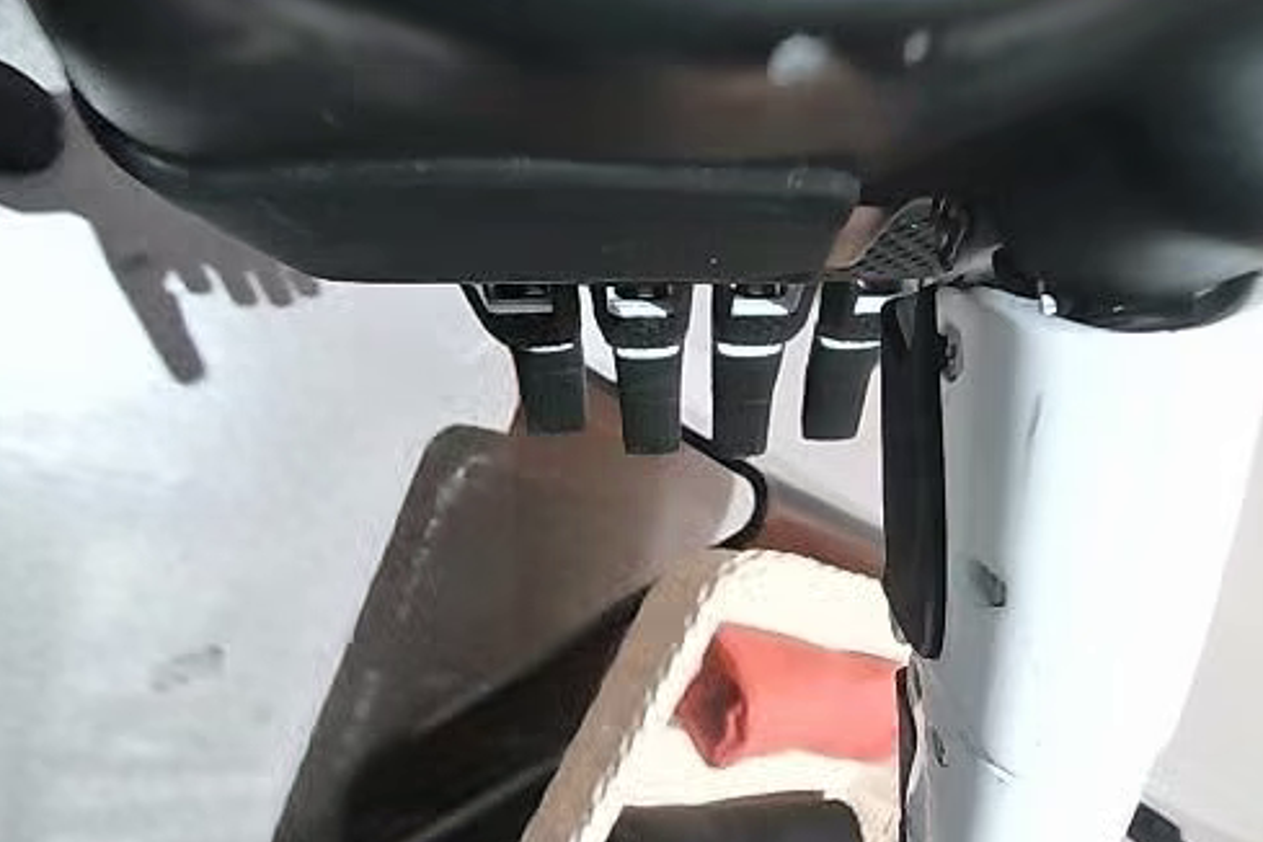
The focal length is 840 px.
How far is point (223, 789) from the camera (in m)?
0.550
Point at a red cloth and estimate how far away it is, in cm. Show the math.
Pixel: (773, 693)
Endpoints: (787, 636), (787, 750)
Size in the image = 750 − 636 = 114 px
True size ≈ 5.1 cm
Distance from the camera = focal length × true size ÷ size in the image = 840 × 5.1 ÷ 114 = 37.6 cm
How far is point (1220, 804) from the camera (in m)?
1.176
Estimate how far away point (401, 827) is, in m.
0.548
